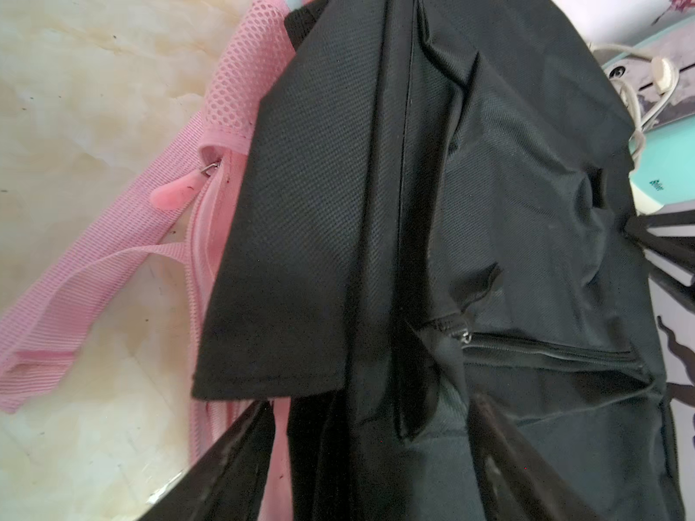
the surface at (x=598, y=356) to the surface at (x=587, y=351) dist: 1.1 cm.
the surface at (x=511, y=191) distance from viewpoint: 17.2 cm.
camera-to-surface at (x=598, y=356) distance: 19.0 cm.
depth reading for the surface at (x=111, y=373): 14.1 cm.
distance camera to the surface at (x=587, y=351): 18.7 cm.
the surface at (x=529, y=274) distance from viewpoint: 17.1 cm.
the surface at (x=529, y=274) / the surface at (x=670, y=199) distance: 57.8 cm.
camera-to-surface at (x=670, y=199) distance: 48.3 cm.
